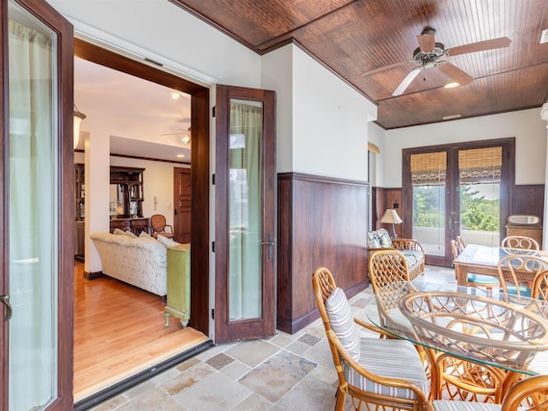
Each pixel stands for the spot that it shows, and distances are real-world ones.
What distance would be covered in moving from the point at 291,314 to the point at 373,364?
1.41 m

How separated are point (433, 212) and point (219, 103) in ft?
16.8

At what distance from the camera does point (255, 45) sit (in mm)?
3051

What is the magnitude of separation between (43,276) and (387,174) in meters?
6.29

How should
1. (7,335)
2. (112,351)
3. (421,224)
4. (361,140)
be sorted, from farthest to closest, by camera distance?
(421,224), (361,140), (112,351), (7,335)

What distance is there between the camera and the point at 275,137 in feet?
9.30

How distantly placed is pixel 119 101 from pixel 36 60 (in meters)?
3.06

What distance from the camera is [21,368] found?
146cm

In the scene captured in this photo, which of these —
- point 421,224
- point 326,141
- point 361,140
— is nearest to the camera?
point 326,141

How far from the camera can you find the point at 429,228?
233 inches

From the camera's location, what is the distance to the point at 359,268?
4.21m

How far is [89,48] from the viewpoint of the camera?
6.73 feet

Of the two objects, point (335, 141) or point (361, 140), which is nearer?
point (335, 141)

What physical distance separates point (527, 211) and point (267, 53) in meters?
5.15

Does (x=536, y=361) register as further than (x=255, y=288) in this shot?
No

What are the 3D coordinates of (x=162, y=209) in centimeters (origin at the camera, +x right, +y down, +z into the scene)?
(-321, 11, 834)

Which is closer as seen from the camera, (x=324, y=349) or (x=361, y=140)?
(x=324, y=349)

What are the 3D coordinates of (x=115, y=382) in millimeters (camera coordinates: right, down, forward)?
(-1143, 1278, 2093)

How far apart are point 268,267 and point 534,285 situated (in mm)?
2163

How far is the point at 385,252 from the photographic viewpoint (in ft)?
8.29

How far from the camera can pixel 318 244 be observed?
130 inches

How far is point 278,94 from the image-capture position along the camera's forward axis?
3.03m

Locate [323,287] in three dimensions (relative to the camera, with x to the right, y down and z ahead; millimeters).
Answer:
(306, 509, 1771)
